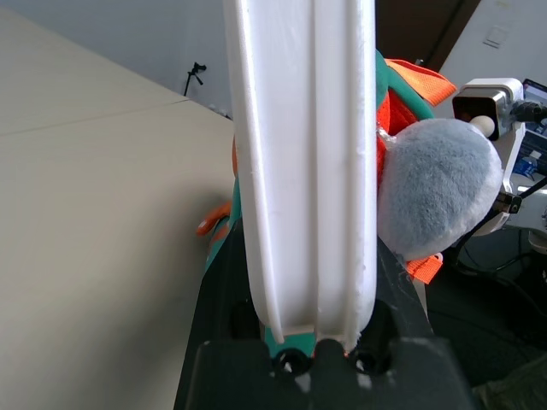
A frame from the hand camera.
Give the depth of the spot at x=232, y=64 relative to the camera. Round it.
The camera is 7 centimetres from the spot at x=232, y=64.
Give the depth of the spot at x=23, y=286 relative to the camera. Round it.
The camera is 26 centimetres from the spot at x=23, y=286.
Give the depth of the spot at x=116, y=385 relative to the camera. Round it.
The camera is 23 centimetres from the spot at x=116, y=385.
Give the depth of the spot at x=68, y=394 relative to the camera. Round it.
The camera is 21 centimetres from the spot at x=68, y=394.
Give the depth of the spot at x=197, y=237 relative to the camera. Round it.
The camera is 40 centimetres from the spot at x=197, y=237.
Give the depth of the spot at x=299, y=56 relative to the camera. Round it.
The camera is 7 centimetres from the spot at x=299, y=56.
